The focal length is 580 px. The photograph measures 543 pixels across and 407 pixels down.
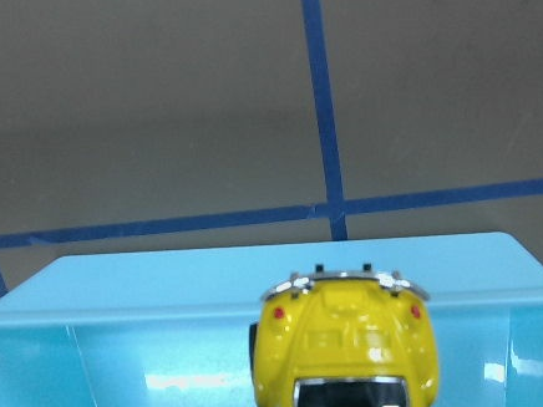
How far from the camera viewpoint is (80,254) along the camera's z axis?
39.6 centimetres

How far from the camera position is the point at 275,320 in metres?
0.14

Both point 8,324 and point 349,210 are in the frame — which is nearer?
point 8,324

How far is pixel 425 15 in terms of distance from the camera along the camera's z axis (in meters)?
0.32

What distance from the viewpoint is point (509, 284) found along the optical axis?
0.27 meters

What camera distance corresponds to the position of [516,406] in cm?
37.1

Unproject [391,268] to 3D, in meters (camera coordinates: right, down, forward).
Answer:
(0.065, 0.035, 0.311)

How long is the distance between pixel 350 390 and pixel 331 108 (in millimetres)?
233

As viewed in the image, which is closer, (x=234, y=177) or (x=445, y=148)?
(x=445, y=148)

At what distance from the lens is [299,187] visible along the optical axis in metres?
0.36

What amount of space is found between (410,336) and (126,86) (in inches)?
10.34

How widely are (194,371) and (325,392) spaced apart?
30.2 cm

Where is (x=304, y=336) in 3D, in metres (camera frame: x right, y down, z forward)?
(0.008, 0.032, 0.139)

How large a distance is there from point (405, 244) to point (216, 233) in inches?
4.76

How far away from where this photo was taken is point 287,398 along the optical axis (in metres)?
0.13

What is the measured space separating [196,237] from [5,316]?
0.12 m

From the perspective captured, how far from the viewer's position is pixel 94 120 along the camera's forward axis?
0.36 metres

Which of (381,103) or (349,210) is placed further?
(349,210)

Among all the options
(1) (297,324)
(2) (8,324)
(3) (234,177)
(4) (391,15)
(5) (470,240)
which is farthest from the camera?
(3) (234,177)

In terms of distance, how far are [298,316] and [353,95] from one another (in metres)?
0.22

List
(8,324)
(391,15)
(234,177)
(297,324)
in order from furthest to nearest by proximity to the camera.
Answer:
(234,177) → (391,15) → (8,324) → (297,324)

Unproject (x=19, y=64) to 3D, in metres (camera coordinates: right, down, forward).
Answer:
(-0.148, -0.082, 0.355)

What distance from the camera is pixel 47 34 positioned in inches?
13.65
